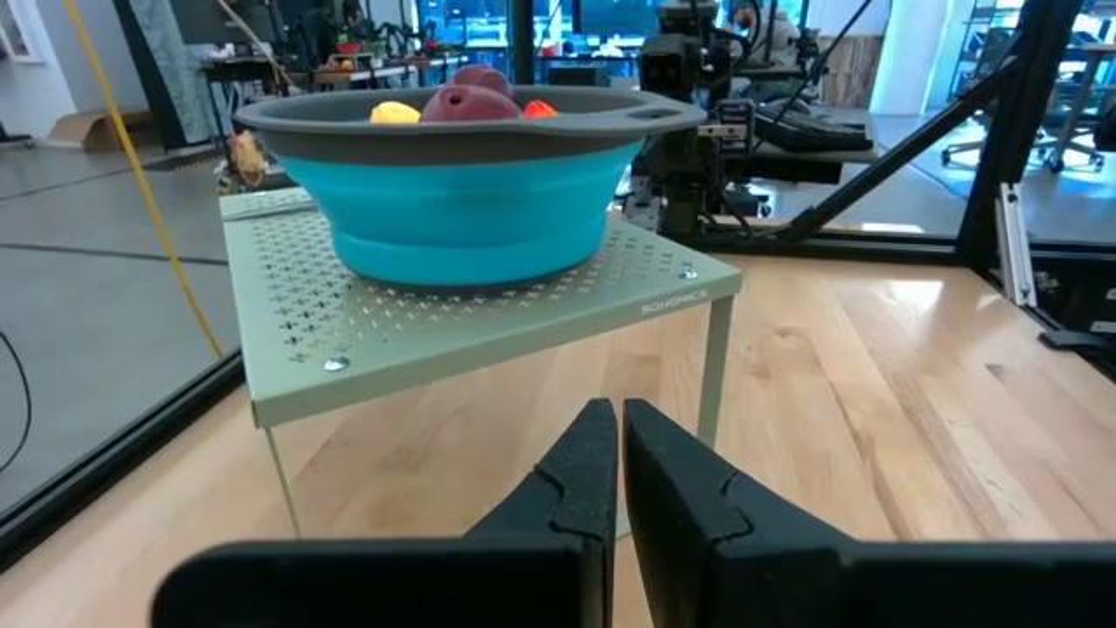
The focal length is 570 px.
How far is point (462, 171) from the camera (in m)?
0.20
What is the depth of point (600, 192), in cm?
24.5
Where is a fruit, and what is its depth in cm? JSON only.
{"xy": [462, 103], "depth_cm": 20.7}
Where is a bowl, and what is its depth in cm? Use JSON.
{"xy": [462, 203], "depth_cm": 21.6}
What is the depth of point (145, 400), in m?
1.94
